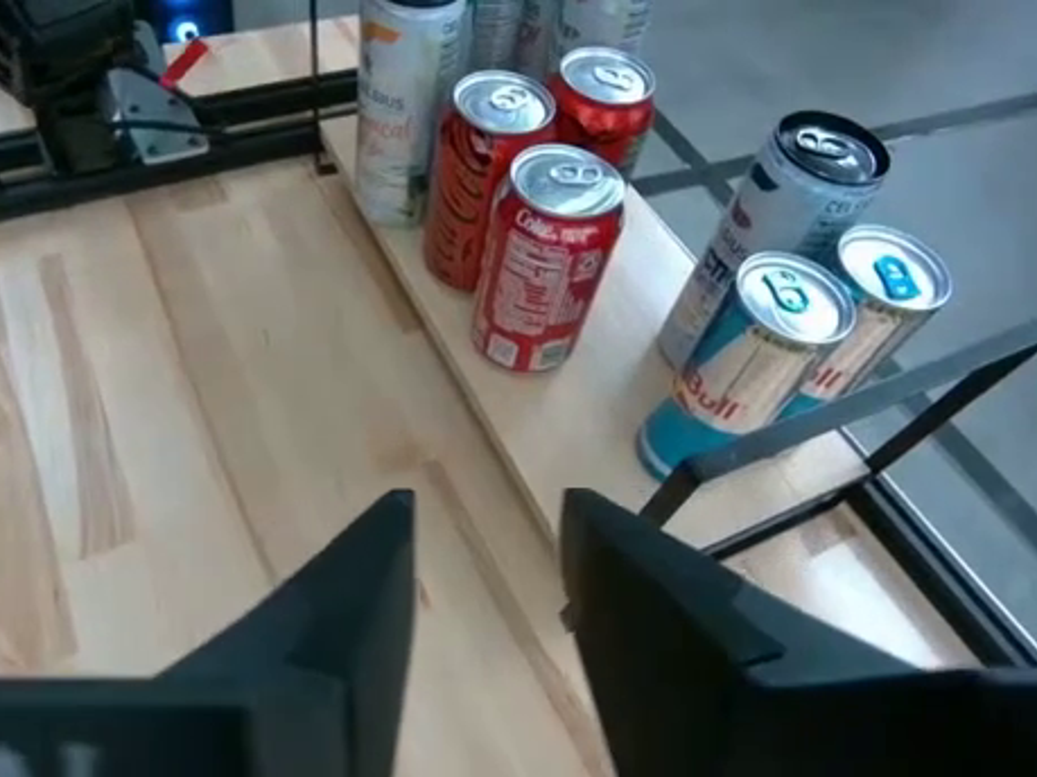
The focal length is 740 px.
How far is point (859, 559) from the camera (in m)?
0.444
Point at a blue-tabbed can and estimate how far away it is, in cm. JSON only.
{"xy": [893, 269], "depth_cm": 32.9}
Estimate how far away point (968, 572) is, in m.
0.432
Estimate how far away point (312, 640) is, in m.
0.064
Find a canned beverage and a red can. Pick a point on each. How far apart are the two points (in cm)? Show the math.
Canned beverage: pixel (787, 315), depth ≈ 30.7 cm
Red can: pixel (602, 86), depth ≈ 40.6 cm
Offset in the image plane ≈ 14.8 cm
Depth offset = 40.6 - 30.7 = 9.9 cm
Total distance = √(offset in the image plane² + depth offset²) = √(14.8² + 9.9²) = 17.8 cm
